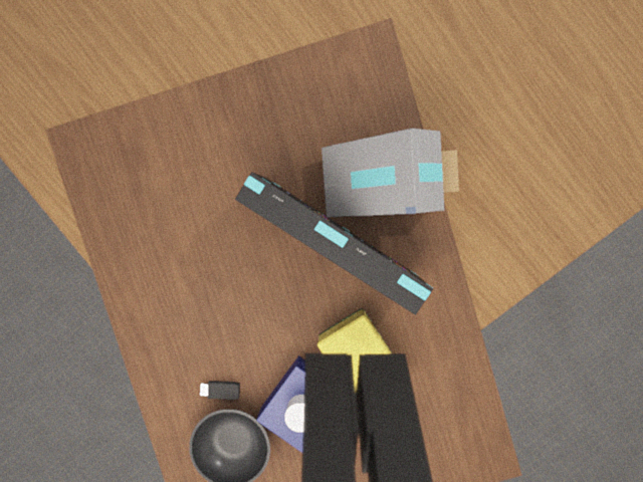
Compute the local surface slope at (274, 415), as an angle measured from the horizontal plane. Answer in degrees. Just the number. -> 0
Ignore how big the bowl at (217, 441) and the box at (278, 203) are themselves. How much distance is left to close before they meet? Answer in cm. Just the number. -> 21.4
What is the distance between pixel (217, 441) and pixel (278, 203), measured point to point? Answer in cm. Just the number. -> 32.5
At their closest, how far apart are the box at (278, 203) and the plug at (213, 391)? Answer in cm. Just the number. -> 19.9
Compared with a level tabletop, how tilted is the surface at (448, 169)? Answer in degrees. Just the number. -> 0
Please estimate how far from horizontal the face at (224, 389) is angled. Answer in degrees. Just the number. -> 2
